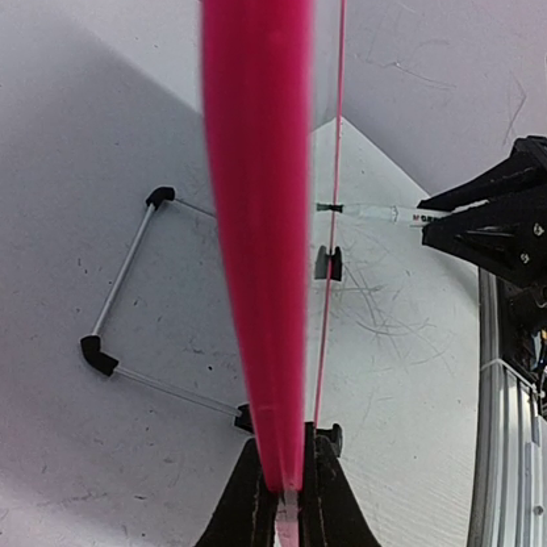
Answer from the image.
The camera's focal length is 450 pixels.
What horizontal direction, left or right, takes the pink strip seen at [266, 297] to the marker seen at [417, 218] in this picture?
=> Right
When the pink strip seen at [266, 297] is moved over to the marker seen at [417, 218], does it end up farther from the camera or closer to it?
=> Farther
